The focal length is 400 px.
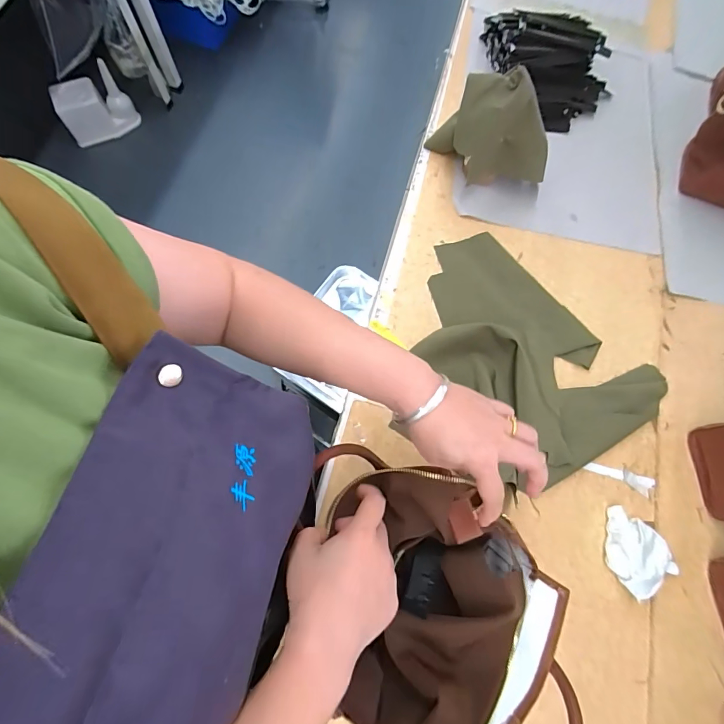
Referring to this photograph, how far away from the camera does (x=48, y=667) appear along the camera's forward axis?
134 mm

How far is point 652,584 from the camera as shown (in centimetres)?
49.1

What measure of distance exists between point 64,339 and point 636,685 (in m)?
0.678

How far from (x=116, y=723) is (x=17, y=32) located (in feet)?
5.180

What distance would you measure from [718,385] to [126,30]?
1.827 metres

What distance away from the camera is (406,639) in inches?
15.67

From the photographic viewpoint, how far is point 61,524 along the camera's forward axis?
150 mm

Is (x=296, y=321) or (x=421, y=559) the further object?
(x=421, y=559)

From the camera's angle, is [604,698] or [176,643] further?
[604,698]

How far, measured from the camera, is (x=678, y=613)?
0.503 meters

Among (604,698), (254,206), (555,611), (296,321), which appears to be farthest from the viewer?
(254,206)

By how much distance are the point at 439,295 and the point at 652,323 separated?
1.110ft

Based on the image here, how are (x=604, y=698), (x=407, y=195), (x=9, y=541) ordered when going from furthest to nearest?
(x=407, y=195) > (x=604, y=698) > (x=9, y=541)

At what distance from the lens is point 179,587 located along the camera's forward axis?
7.02 inches

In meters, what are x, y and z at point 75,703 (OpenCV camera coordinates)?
(-0.099, 0.118, 0.138)

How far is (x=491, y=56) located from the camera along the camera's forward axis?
0.758 m

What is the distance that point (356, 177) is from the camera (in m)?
1.838

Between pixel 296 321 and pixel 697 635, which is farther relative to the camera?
pixel 697 635

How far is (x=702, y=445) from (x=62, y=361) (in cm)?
71.8

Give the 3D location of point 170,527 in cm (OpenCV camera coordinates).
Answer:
(-8.7, 7.5, 18.1)

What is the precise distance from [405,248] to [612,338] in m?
0.350

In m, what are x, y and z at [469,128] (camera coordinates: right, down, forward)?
(0.158, -0.343, 0.583)

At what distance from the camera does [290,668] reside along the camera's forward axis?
248 millimetres
